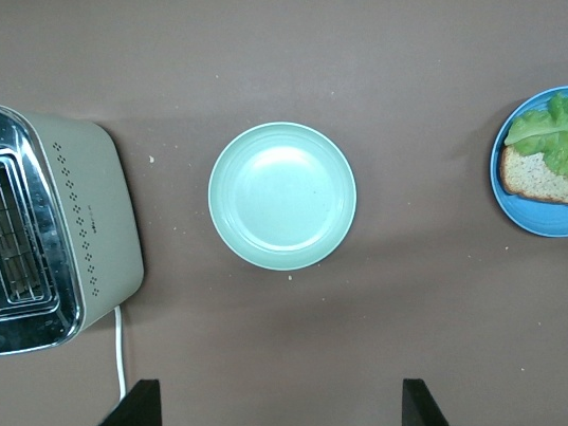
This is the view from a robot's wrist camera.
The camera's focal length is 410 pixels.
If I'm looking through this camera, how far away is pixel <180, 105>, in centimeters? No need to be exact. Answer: Roughly 57 cm
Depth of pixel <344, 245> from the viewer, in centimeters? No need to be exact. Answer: Roughly 58 cm
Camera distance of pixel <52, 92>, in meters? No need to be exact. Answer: Roughly 0.58 m
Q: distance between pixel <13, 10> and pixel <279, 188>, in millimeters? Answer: Roughly 415 mm
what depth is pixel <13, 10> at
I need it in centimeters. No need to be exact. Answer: Roughly 57 cm
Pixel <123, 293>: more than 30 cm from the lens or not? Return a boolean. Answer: True
